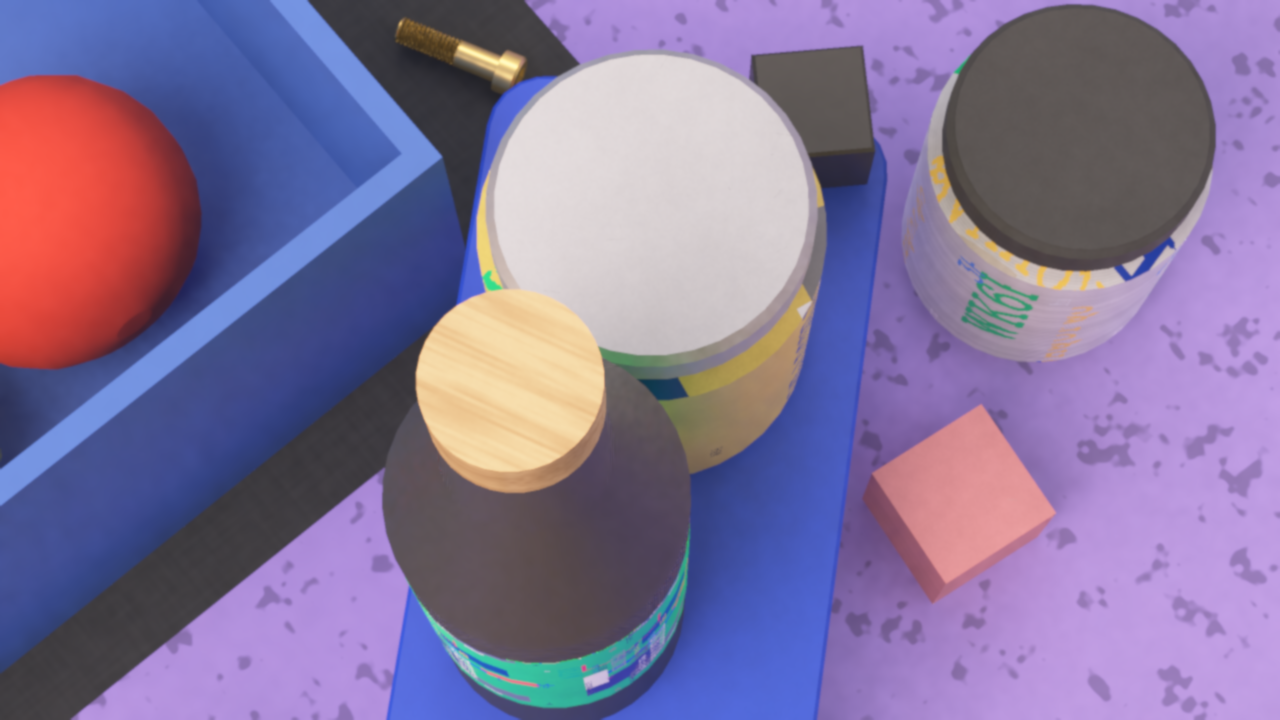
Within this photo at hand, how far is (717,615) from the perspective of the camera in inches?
25.29

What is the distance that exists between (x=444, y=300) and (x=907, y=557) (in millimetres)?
146

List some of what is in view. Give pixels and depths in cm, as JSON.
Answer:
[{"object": "cube", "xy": [824, 108], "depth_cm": 64.5}]

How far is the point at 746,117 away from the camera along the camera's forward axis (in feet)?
1.833

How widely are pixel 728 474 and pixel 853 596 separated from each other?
3.48 inches

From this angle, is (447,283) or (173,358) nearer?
(173,358)

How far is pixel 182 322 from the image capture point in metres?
0.739

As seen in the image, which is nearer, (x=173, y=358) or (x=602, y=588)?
(x=602, y=588)

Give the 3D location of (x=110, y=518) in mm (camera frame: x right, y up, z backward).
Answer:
(-136, -41, -675)

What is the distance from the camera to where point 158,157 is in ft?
2.257

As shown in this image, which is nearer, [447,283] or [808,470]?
[808,470]

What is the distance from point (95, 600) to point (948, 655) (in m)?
0.235

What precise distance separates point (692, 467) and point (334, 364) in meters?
0.118

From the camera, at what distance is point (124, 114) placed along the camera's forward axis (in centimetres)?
68.8

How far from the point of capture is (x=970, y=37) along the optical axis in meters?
0.762

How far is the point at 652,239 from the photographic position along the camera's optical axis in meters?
0.552

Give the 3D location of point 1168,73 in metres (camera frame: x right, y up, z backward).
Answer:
(0.131, 0.071, -0.653)

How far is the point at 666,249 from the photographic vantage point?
21.72 inches
